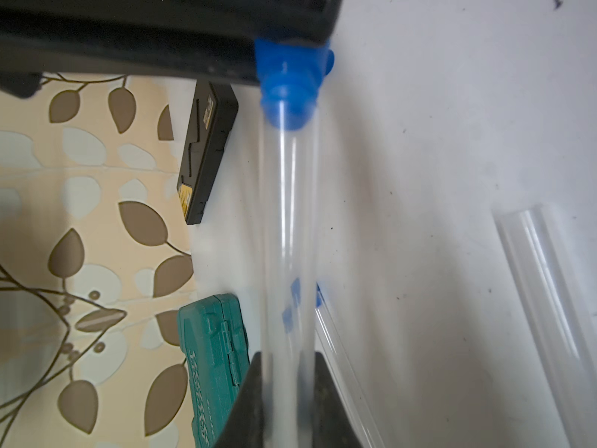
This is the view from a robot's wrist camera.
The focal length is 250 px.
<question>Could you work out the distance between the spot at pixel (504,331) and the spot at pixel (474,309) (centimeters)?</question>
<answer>1.3 cm</answer>
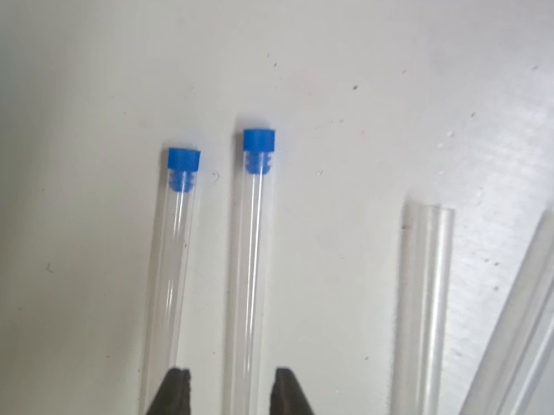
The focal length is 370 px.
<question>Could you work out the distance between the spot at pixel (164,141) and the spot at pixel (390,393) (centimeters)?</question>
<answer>16.2 cm</answer>
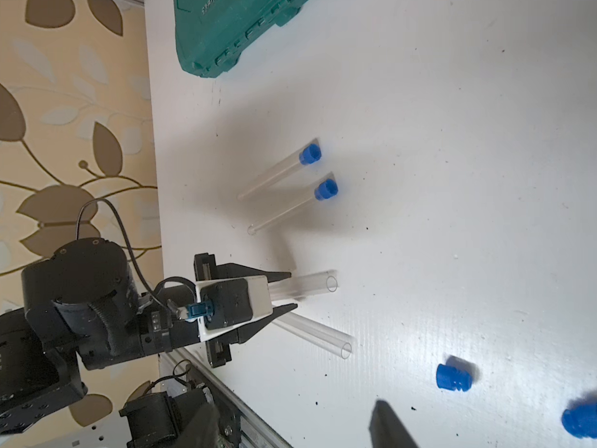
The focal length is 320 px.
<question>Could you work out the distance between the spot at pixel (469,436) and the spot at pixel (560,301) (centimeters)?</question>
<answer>11.4 cm</answer>
